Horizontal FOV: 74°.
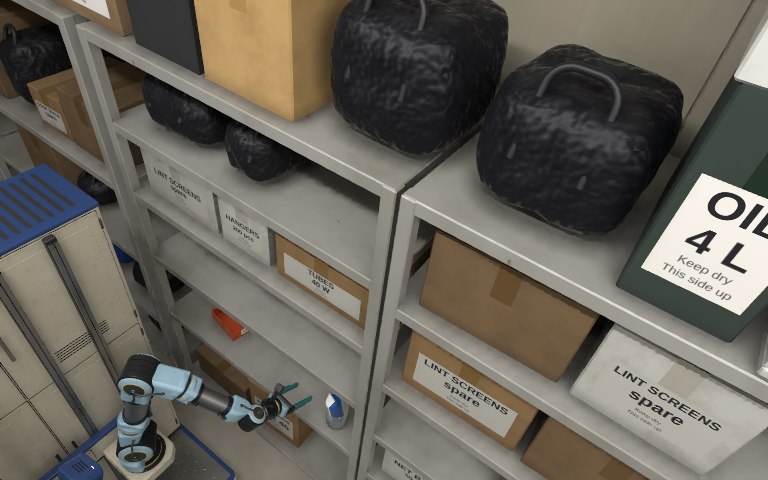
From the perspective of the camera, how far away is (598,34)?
1141 millimetres

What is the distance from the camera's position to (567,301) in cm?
92.8

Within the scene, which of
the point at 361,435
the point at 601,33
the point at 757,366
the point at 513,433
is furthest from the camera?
the point at 361,435

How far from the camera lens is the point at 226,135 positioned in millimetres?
1321

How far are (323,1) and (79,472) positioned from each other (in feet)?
4.473

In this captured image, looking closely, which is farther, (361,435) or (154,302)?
(154,302)

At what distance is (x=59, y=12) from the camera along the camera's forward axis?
1387 millimetres

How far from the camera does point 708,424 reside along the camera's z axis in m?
0.879

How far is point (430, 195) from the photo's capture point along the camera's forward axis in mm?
965

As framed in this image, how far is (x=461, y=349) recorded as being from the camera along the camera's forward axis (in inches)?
43.62

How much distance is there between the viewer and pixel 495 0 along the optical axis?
123.6cm

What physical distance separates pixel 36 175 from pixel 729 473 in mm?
1788

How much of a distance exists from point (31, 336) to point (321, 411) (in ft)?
3.197

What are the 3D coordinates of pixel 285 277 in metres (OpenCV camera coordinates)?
(-0.290, 0.110, 1.498)

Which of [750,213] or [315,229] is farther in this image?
[315,229]

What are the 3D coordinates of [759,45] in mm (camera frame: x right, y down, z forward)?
(414, -214, 561)

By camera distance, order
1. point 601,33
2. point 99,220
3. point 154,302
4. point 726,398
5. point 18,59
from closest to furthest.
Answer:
1. point 726,398
2. point 601,33
3. point 99,220
4. point 18,59
5. point 154,302

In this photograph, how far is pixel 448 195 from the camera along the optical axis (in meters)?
0.971

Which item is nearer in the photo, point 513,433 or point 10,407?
point 513,433

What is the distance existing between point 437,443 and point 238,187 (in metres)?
0.989

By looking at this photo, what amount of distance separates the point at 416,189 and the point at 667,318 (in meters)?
0.475

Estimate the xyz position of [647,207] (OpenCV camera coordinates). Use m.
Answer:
(0.521, -0.064, 1.006)

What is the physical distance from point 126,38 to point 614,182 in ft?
4.026
